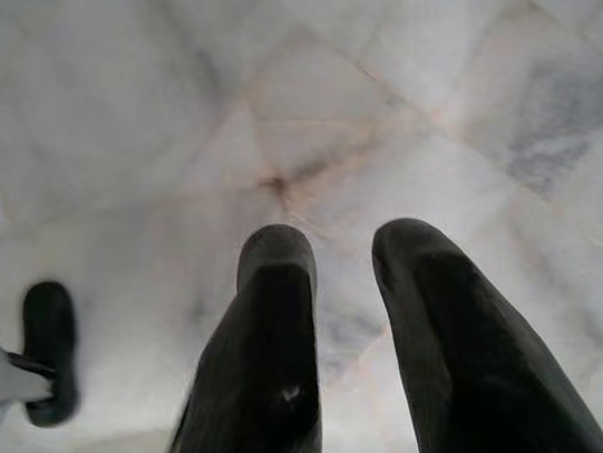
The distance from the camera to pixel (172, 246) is 64.9 cm.
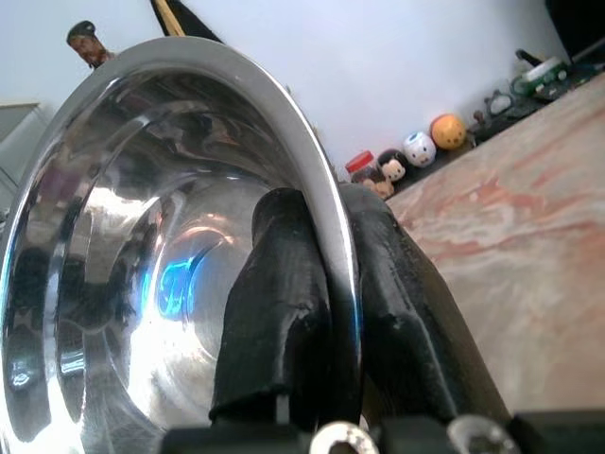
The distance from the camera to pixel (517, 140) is 60.1 cm.
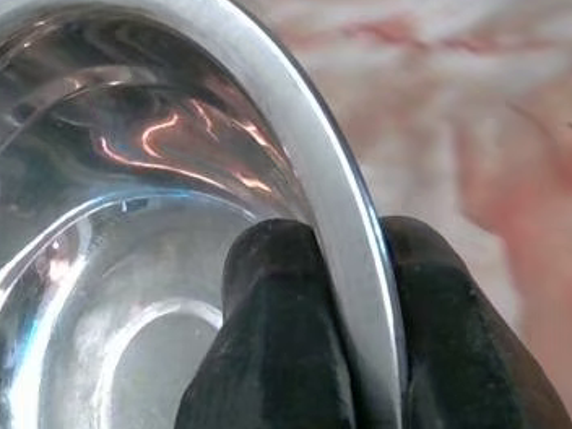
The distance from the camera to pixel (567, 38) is 29.6 cm.
